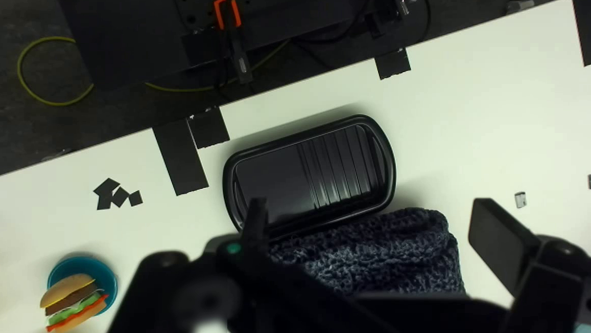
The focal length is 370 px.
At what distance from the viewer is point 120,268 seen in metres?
0.589

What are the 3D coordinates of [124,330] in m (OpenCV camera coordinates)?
(-0.038, 0.036, 0.084)

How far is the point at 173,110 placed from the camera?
52.43 inches

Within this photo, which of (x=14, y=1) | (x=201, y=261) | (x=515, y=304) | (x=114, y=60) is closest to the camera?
(x=515, y=304)

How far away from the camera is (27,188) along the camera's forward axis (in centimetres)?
55.1

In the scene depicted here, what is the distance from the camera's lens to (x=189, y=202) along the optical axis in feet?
1.898

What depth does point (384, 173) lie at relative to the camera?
585 millimetres

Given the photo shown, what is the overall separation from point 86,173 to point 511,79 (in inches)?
26.05

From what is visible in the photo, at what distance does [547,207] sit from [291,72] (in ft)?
2.911

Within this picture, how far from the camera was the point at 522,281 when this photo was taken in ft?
0.307

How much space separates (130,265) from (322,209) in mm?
314

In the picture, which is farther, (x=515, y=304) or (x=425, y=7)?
(x=425, y=7)

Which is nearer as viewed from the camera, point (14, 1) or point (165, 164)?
point (165, 164)

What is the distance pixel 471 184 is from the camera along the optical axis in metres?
0.617

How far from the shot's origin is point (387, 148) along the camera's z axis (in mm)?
570

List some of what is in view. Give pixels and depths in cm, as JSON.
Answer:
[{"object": "towel", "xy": [375, 258], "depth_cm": 52.9}]

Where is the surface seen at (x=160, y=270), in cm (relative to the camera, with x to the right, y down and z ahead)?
(-3.7, 2.9, 10.3)

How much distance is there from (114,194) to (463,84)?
0.558 metres
